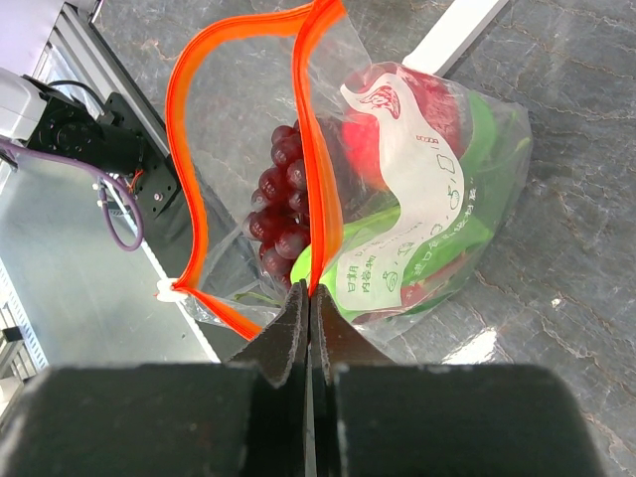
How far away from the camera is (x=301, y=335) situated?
3.79 inches

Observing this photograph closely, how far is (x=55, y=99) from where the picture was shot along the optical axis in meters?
0.404

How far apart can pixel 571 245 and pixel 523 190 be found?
0.185 ft

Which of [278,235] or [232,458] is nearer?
[232,458]

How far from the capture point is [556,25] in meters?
0.300

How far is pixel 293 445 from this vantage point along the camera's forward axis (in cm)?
6.0

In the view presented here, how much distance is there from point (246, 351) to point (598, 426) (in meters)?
0.334

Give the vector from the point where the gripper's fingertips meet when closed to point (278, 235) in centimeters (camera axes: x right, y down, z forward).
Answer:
(-2.3, -2.4, 10.8)

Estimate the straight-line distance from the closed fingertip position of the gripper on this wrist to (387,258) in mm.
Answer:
63

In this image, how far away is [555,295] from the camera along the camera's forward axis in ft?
1.003

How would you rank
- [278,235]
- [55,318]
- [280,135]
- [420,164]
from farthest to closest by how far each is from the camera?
[55,318], [280,135], [278,235], [420,164]

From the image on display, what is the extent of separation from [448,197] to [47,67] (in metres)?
0.749

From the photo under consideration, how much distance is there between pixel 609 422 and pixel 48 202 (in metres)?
0.815

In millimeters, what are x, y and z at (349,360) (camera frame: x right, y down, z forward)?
(7, 24, 79)

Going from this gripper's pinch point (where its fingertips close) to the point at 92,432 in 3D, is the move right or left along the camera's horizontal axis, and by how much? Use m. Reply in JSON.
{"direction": "left", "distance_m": 0.016}

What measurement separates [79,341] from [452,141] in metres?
0.671

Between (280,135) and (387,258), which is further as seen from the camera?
(280,135)

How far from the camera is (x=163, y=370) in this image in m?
0.034

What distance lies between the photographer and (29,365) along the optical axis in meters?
0.723

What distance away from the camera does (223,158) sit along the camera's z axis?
0.471 meters

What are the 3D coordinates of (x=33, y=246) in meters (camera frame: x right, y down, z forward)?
(-0.516, 0.013, 0.702)

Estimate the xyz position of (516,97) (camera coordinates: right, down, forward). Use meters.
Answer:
(0.164, -0.116, 0.315)

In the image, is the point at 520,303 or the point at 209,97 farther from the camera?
the point at 209,97

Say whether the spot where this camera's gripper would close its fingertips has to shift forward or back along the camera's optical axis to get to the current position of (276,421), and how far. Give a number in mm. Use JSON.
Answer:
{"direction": "back", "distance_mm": 101}

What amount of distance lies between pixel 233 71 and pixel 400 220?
0.356 m

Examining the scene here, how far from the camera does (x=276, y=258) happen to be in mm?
254

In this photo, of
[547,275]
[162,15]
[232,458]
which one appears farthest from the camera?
[162,15]
